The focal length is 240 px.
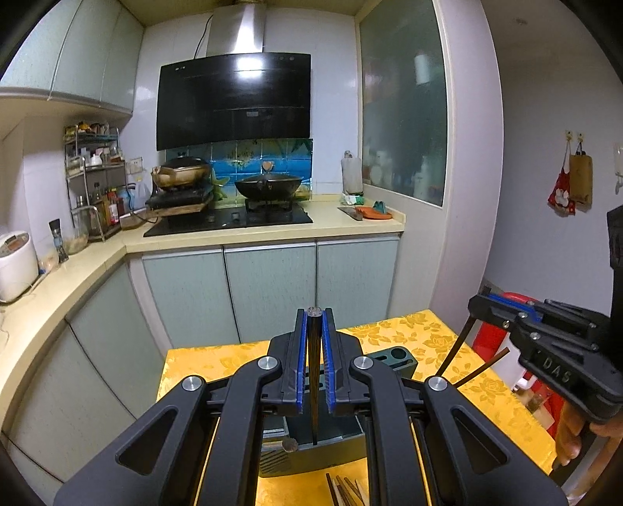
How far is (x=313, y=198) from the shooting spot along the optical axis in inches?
56.45

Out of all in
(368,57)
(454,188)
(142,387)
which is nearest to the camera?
(454,188)

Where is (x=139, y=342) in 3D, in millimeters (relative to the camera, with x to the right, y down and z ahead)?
(-749, 367, 803)

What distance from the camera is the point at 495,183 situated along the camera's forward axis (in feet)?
2.309

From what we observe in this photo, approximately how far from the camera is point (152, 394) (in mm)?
790

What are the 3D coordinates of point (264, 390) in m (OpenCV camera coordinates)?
(-0.015, 0.042, 0.067)

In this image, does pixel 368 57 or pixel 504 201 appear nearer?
pixel 368 57

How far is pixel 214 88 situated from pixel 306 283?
3.631ft

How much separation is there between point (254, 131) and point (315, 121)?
382 millimetres

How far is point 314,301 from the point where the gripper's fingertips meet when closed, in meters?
0.938

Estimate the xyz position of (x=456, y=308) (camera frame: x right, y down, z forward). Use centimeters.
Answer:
(63.6, 21.7, 90.2)

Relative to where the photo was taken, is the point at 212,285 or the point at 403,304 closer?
the point at 212,285

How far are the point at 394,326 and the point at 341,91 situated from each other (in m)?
1.359

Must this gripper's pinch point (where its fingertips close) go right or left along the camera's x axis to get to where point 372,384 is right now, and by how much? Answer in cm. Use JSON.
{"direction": "right", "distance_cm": 2.0}

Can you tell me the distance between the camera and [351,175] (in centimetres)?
132.9

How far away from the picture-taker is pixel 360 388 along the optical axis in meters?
0.069

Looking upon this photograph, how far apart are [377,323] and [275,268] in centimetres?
51.7

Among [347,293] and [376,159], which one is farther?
[376,159]

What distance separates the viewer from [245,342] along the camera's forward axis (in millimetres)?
1067

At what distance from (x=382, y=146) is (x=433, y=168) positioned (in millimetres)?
437

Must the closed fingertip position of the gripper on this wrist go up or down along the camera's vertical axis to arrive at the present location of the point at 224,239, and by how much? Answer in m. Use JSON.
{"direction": "up", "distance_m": 0.106}

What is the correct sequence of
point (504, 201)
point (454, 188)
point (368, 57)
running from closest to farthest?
point (454, 188)
point (368, 57)
point (504, 201)

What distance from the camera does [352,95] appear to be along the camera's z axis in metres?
1.223

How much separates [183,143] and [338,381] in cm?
134.2

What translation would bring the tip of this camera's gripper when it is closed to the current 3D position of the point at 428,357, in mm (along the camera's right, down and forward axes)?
(248, 174, 305)

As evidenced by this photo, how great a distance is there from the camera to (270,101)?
41.26 inches

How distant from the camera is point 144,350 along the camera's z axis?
833 mm
